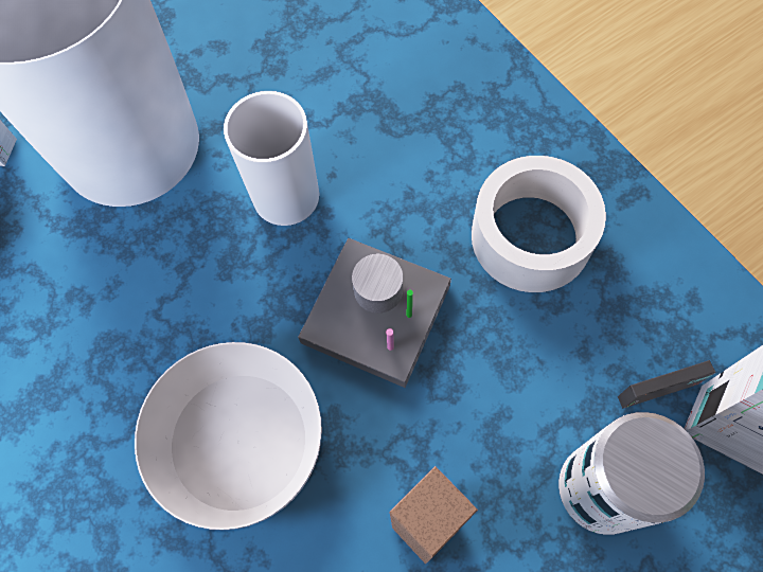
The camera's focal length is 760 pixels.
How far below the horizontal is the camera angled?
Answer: 68 degrees
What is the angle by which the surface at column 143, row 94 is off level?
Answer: 89 degrees
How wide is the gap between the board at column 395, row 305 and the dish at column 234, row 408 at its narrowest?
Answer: 3 cm
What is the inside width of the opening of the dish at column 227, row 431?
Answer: 13 cm
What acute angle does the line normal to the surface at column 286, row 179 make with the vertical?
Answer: 89 degrees
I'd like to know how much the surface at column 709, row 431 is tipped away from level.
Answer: 90 degrees
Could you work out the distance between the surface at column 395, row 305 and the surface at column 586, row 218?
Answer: 17 cm
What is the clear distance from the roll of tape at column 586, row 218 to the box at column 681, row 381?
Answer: 10 cm
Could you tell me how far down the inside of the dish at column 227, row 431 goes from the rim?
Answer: 4 cm
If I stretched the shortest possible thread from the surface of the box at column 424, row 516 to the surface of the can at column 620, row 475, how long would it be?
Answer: 8 cm
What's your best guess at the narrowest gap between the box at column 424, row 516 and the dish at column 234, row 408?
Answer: 7 cm
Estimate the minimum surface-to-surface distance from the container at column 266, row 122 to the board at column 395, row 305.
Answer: 5 cm
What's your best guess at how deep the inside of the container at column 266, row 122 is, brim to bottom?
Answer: 11 cm
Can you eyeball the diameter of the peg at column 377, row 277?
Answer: 4 cm
